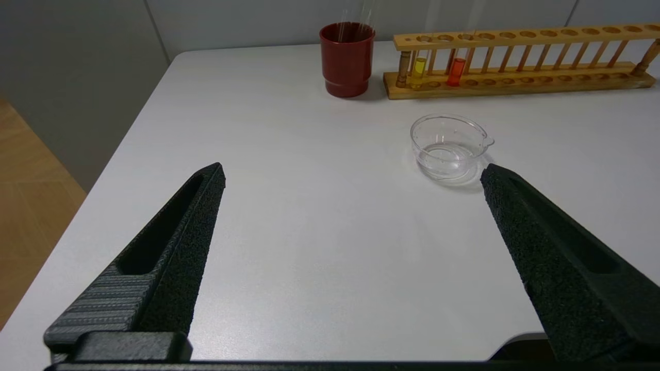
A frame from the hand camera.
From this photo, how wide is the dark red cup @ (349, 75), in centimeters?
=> 7.2 centimeters.
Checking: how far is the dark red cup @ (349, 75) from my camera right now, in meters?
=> 0.491 meters.
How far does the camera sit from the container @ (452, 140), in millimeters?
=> 434 millimeters.
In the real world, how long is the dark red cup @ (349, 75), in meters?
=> 0.112 meters.
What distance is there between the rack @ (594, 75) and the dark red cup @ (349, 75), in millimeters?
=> 383 millimeters.
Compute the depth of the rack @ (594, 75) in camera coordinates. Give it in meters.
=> 0.511 meters.
